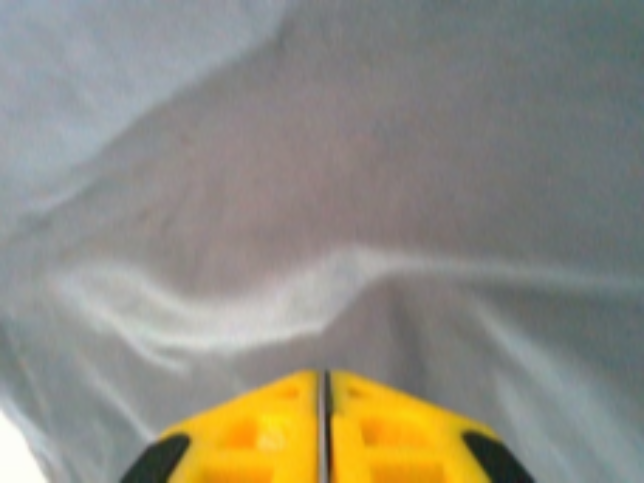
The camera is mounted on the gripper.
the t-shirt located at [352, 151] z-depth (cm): 14.5
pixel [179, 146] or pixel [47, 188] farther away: pixel [47, 188]
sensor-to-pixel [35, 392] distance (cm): 37.9
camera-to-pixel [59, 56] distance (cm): 22.2
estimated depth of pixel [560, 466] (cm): 13.4
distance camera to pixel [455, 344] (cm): 14.3
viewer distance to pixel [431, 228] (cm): 13.7
